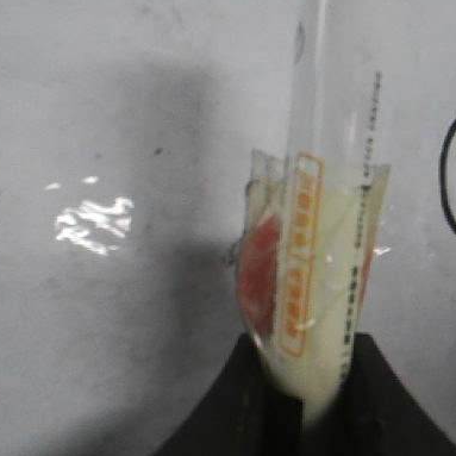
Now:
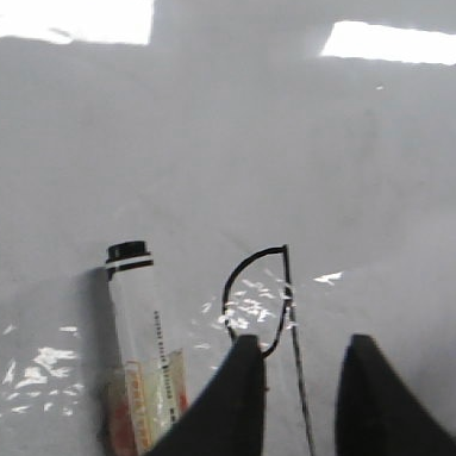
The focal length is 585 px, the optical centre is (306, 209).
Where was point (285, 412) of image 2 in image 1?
out of view
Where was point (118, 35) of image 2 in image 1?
out of view
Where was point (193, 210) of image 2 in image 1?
[440, 3]
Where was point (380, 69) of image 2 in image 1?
out of view
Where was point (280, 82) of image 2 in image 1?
out of view
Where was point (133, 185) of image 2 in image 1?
out of view
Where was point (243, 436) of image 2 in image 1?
on the gripper
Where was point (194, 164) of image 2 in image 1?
out of view
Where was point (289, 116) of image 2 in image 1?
out of view
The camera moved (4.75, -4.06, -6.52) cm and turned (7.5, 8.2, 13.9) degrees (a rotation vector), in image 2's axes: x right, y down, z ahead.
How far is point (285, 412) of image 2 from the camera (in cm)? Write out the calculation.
Same point in image 1: out of view, so can't triangulate
Depth by eye: about 25.9 cm
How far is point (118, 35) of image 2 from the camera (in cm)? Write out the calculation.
Same point in image 1: out of view, so can't triangulate
Depth by eye: about 22.8 cm
